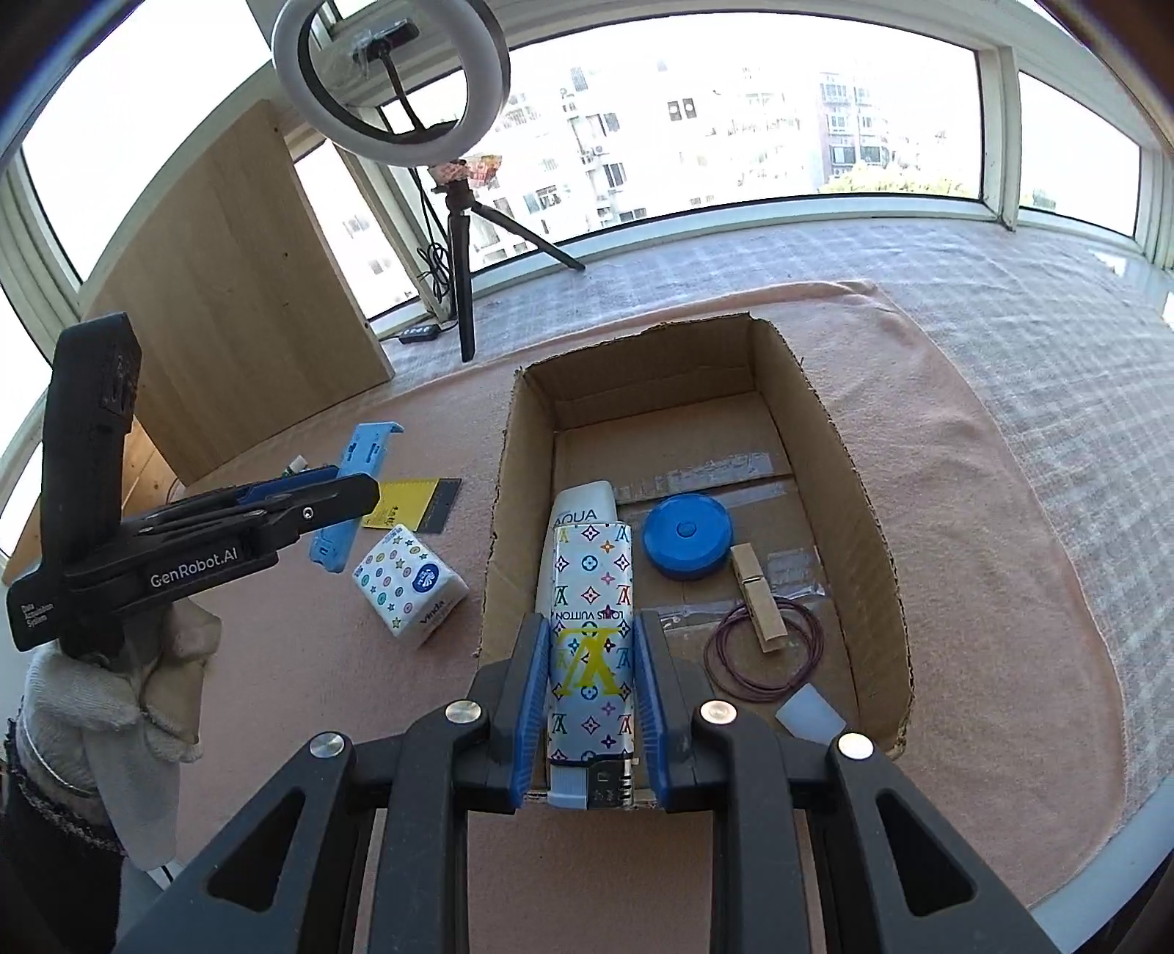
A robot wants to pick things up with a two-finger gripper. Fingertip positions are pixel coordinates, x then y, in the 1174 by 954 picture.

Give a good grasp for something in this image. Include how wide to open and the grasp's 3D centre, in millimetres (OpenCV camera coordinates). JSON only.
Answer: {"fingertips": [[723, 602], [776, 567]], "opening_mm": 34, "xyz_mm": [83, 39, 221]}

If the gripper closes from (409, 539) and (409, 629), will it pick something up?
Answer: No

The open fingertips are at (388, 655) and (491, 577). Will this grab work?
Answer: Yes

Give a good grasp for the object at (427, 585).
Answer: [[379, 629], [450, 547]]

